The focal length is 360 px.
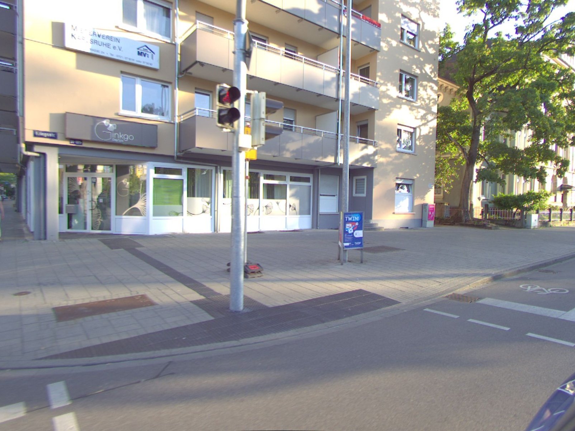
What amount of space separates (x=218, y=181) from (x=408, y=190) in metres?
11.0

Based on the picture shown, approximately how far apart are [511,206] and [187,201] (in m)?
22.4

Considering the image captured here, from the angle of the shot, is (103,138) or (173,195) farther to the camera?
(173,195)

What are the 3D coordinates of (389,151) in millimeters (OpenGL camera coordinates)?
(5184, 3163, -18290)

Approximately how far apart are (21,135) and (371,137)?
1419 centimetres

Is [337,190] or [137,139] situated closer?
[137,139]

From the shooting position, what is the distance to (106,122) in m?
11.4

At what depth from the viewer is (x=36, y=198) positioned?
10863 mm

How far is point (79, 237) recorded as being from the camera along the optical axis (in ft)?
37.6

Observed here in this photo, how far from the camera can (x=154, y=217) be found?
12859 mm

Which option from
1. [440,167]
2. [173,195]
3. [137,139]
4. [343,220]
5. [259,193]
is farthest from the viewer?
[440,167]

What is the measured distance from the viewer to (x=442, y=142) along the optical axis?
2498cm

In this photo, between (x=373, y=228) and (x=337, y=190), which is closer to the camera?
(x=373, y=228)

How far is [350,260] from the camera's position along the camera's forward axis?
9.07m

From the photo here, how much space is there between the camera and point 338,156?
15894mm

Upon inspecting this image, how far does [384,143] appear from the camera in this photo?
18033 millimetres

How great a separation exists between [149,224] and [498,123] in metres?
21.0

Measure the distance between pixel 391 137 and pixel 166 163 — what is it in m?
11.3

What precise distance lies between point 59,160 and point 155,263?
803 cm

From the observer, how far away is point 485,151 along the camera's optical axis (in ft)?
78.6

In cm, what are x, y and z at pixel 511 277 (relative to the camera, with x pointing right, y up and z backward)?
(501, -134, -807)

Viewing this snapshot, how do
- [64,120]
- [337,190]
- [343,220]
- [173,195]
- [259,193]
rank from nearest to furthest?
[343,220] < [64,120] < [173,195] < [259,193] < [337,190]

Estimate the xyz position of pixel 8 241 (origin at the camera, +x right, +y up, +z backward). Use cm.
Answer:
(-829, -74, -1050)
